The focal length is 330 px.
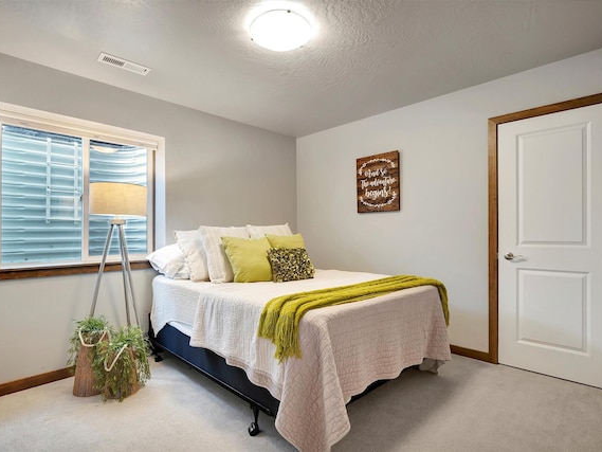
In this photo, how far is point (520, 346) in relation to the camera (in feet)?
8.87

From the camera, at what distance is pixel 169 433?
5.90 ft

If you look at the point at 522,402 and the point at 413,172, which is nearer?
the point at 522,402

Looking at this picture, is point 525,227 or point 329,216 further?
point 329,216

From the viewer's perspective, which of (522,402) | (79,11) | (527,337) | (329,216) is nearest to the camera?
(79,11)

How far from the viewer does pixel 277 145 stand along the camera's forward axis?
4.26 meters

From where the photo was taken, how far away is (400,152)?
3.44 metres

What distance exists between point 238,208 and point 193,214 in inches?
23.4

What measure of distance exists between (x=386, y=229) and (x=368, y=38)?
1.95 m

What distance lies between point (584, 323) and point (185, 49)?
11.2ft

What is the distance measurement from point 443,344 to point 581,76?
220 cm

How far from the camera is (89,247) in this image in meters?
2.77

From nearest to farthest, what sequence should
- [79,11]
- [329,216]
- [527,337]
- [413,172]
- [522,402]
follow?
1. [79,11]
2. [522,402]
3. [527,337]
4. [413,172]
5. [329,216]

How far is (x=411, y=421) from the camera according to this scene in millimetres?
1930

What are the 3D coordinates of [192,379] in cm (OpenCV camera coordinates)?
(-83, 117, 247)

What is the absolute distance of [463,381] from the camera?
2467 millimetres

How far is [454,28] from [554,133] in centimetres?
122

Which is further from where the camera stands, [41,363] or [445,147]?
[445,147]

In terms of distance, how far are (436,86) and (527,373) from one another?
8.10 ft

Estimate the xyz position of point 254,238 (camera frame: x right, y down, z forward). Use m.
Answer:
(-0.43, 0.12, 3.00)

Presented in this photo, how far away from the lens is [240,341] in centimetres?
190

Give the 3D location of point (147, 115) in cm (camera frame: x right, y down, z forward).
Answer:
(-143, -102, 301)

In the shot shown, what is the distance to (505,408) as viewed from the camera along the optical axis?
6.86ft
